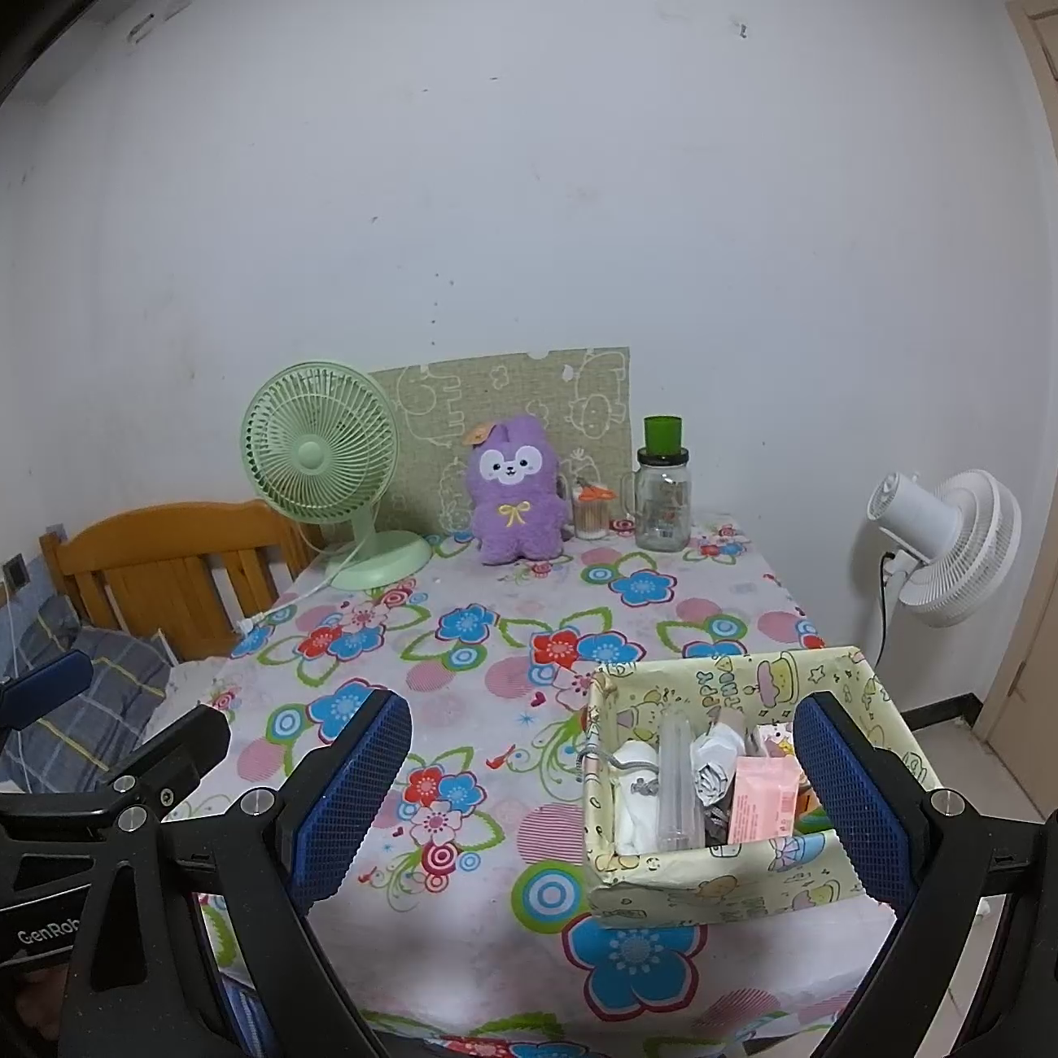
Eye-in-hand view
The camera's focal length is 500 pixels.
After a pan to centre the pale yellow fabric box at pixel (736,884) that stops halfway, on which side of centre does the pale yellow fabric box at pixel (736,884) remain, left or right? right
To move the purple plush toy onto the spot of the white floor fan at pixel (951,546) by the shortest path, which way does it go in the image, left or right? right
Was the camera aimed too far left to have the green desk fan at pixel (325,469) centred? no
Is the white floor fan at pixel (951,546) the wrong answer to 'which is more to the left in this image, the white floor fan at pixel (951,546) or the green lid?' yes
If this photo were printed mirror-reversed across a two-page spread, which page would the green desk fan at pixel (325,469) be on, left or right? right
